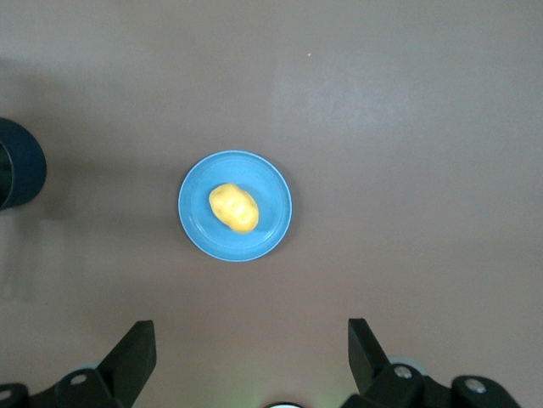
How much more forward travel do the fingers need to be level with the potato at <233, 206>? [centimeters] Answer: Close to 37.6 cm.
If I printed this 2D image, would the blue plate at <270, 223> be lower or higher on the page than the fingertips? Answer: The blue plate at <270, 223> is higher in the 2D image.
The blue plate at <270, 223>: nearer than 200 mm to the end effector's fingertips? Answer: No
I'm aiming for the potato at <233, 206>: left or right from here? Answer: Looks like left.
